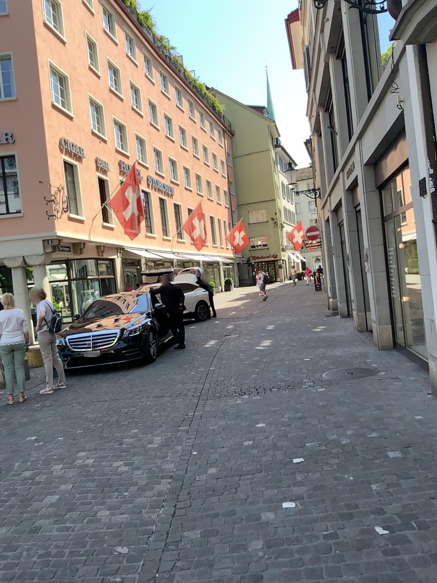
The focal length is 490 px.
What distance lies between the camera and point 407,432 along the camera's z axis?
162 inches

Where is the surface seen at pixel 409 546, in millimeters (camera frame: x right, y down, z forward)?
(962, 1298, 2463)

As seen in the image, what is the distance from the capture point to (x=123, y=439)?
4.75 m

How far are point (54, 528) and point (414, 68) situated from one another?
15.2 feet

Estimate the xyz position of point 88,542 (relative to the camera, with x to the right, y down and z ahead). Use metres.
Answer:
(-0.78, 1.50, 2.89)

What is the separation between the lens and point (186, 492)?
3463mm

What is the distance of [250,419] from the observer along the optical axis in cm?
497

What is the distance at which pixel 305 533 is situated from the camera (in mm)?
2719

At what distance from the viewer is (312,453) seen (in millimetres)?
3910

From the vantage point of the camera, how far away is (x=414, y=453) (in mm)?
3676

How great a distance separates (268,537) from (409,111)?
12.6ft

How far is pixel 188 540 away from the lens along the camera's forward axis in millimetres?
2816

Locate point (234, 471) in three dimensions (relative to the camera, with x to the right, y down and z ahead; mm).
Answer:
(115, 1388, 3725)

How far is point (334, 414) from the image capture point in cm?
481
